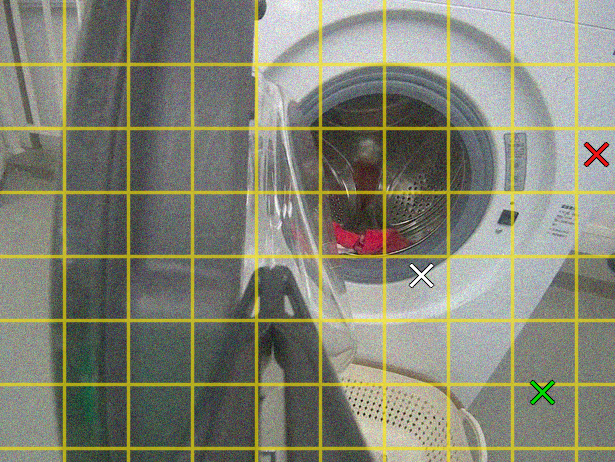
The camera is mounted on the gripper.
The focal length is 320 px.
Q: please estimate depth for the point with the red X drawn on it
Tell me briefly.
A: That's 41.6 centimeters.
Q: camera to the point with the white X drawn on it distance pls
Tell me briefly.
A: It's about 54.6 centimeters away.
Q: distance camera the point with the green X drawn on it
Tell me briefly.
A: 78.5 centimeters from the camera.
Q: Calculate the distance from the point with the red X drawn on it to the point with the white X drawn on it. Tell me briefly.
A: About 27.7 centimeters, straight-line.
